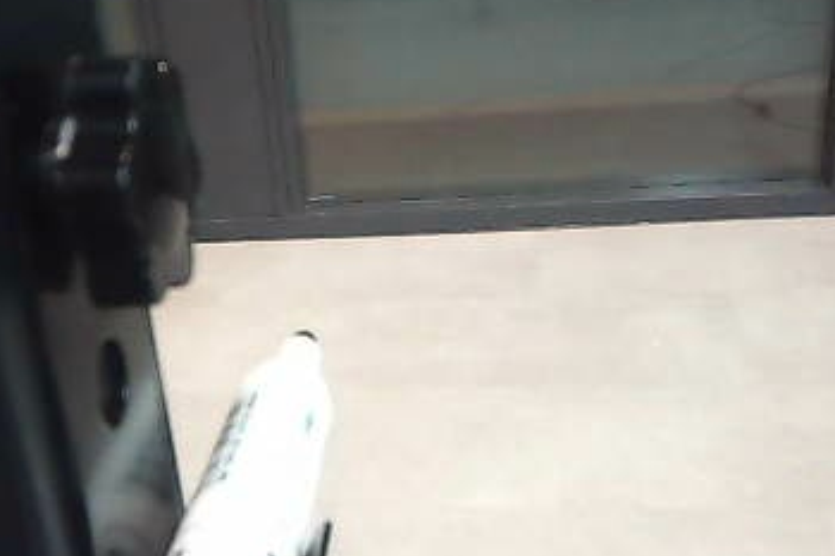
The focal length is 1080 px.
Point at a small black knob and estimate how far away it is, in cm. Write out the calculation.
Location: (118, 158)
Edges: (119, 58), (119, 304)
Apparent size = 304 - 58 = 246 px
Actual size ≈ 2.1 cm
Distance from the camera = focal length · actual size / apparent size = 1080 · 2.1 / 246 = 9.2 cm
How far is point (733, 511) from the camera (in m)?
1.383
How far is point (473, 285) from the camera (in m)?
2.030
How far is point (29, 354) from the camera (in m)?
0.094
